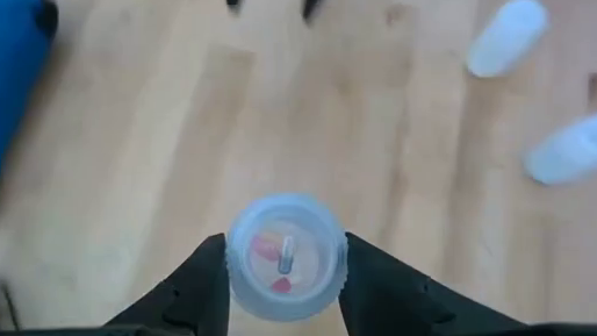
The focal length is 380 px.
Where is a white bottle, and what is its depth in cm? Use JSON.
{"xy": [515, 30], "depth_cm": 27.7}
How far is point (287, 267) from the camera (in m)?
0.095
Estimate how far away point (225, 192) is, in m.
0.328
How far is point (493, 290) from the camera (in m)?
0.283
